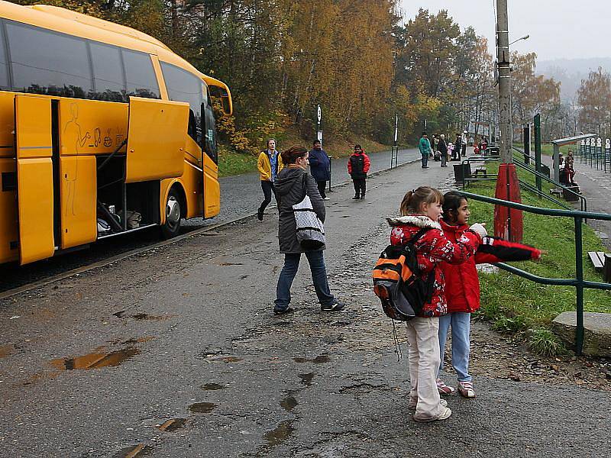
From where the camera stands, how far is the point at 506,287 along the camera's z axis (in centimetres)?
881

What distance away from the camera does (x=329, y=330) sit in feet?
24.2

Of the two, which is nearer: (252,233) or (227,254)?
(227,254)

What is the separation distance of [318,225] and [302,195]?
35 centimetres

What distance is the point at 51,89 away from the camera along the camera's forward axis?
1062cm

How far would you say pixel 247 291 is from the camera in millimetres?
9422

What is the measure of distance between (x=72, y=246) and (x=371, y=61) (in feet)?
182

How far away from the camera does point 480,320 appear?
763 cm

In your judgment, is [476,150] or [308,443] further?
[476,150]

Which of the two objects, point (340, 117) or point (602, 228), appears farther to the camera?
point (340, 117)

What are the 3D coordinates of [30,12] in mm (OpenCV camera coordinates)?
(-3616, -2852, 10406)

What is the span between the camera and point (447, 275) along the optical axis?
5.29 m

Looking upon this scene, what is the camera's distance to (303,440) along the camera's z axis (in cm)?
466

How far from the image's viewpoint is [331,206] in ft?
66.1

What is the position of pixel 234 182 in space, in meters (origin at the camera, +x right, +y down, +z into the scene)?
(-2.67, -1.78, 29.89)

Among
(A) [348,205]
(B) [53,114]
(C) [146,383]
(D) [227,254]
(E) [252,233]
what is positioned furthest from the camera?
(A) [348,205]

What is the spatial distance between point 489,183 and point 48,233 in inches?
689

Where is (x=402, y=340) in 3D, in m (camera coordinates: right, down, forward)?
(0.86, 0.99, 7.01)

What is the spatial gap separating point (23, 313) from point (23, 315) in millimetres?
109

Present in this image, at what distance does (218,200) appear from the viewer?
54.6ft

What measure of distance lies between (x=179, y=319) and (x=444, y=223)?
368 cm

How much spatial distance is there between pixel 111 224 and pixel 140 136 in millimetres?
1462

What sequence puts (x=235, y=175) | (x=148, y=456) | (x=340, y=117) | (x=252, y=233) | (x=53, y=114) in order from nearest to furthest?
(x=148, y=456) < (x=53, y=114) < (x=252, y=233) < (x=235, y=175) < (x=340, y=117)
